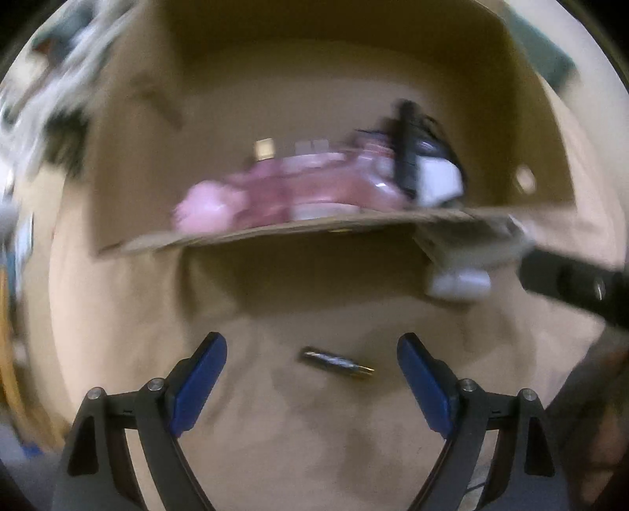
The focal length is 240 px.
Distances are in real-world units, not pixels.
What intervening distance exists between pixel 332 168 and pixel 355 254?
0.06 metres

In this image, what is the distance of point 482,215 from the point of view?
7.6 centimetres

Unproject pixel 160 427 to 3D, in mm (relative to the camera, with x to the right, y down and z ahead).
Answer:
(-44, 46, 49)

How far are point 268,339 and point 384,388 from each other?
80mm

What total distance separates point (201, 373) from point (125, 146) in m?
0.11

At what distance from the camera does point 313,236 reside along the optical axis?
0.509ft

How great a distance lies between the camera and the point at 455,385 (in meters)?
0.06

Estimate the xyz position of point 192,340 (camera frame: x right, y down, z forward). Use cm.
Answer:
(-7.5, 4.6, 13.4)

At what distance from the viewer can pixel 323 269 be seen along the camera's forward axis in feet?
0.49

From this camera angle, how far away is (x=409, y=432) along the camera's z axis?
0.13 metres

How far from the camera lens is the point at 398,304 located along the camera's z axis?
14.9 cm

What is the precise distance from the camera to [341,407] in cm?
13.2

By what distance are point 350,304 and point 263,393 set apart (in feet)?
0.25

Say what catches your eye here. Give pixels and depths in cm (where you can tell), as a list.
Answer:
- small dark battery (336, 361): 13.7 cm
- open cardboard box (314, 225)

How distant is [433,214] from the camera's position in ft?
0.24

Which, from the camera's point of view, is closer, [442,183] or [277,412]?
[277,412]
